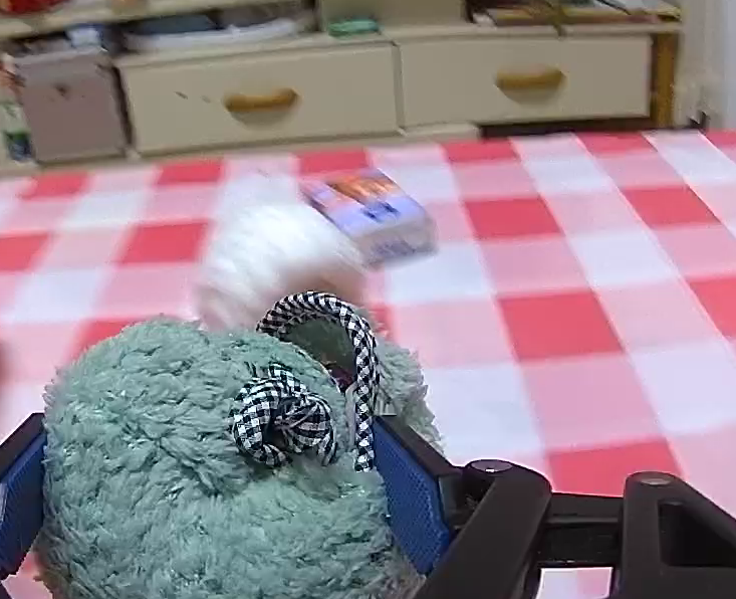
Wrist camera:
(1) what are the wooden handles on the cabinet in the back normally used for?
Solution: pulling the drawers open
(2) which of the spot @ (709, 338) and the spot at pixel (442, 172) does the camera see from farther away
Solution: the spot at pixel (442, 172)
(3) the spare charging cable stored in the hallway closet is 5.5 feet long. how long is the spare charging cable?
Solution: the spare charging cable is 5.5 feet long.
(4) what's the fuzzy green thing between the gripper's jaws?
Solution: it's a fluffy, plush item with a black and white checkered cord on it.
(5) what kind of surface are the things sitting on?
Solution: they're on a surface covered with a red and white checkered cloth.
